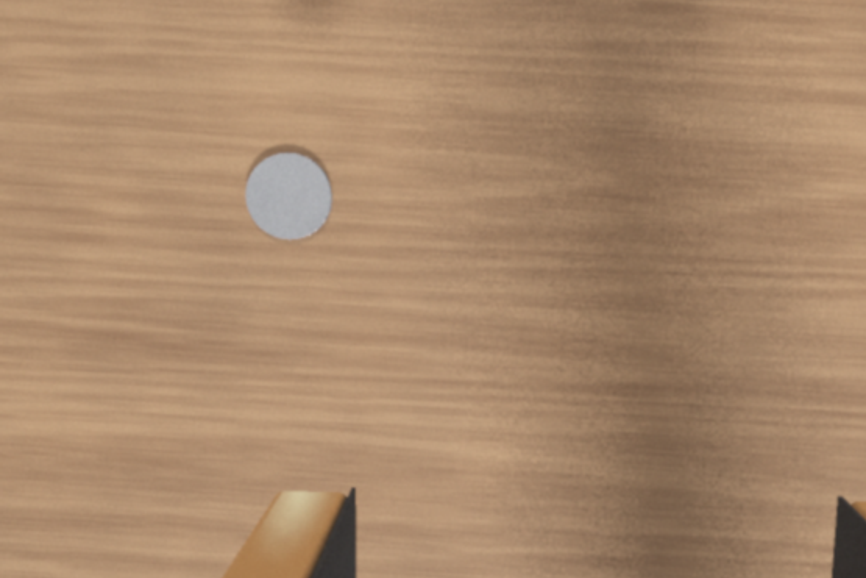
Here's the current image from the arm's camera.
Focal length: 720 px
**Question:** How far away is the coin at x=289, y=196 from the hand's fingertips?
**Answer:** ~117 mm

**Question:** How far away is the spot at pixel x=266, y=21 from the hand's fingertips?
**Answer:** ~145 mm

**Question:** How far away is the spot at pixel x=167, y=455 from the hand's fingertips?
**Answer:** ~135 mm

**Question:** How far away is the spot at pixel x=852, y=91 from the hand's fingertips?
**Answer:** ~133 mm

